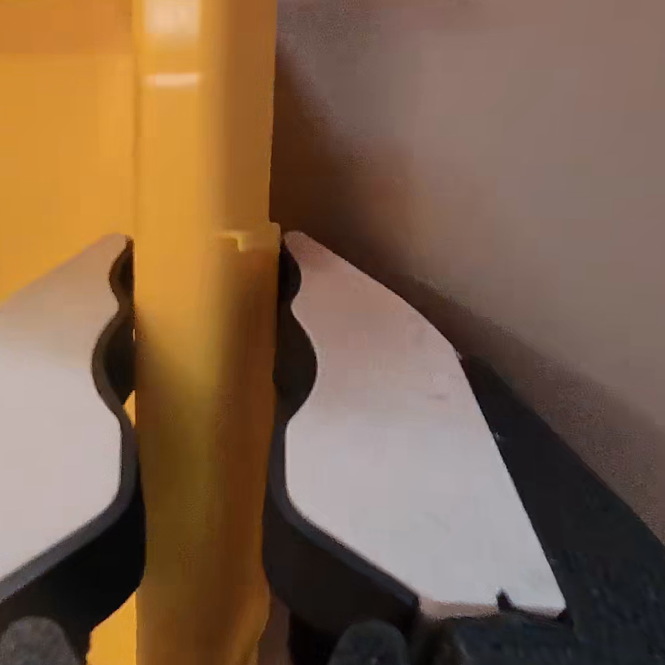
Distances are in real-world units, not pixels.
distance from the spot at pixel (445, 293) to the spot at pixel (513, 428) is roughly 0.056 meters
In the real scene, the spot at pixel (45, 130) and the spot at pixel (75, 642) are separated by 0.120 meters, point to point.
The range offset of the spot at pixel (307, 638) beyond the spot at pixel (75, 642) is 0.090 meters.
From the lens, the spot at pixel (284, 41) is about 0.138 meters away.
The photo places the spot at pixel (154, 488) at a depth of 0.108 meters.
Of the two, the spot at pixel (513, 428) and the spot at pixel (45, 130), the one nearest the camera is the spot at pixel (513, 428).
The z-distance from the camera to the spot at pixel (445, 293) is 0.142 meters.
